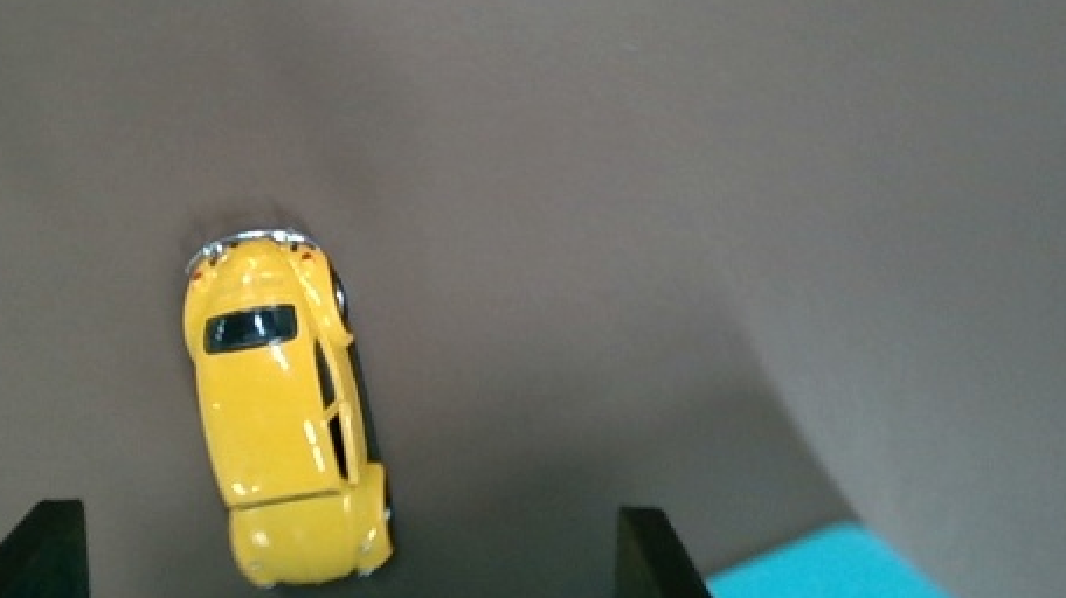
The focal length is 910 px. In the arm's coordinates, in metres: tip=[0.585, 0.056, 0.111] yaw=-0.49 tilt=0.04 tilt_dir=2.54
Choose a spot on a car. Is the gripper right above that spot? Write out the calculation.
Car: at (270, 344)
Spot straight below the gripper: (395, 357)
Offset right in the image: about -0.031 m
Offset up in the image: about 0.013 m
Image right, in the arm's axes = (cos(yaw), sin(yaw)) = (cos(-0.49), sin(-0.49)) = (0.882, -0.471)
Image up, in the arm's axes = (-sin(yaw), cos(yaw)) = (0.471, 0.882)
Move = offset right * image right + offset up * image up = -0.031 * (0.882, -0.471) + 0.013 * (0.471, 0.882) = (-0.021, 0.026) m
Target = tip + move = (0.585, 0.056) + (-0.021, 0.026) = (0.564, 0.082) m
Length of the move = sqrt((-0.021)^2 + 0.026^2) = 0.033 m
Lined up (within 0.02 m)? 0.033 >= 0.02, so no
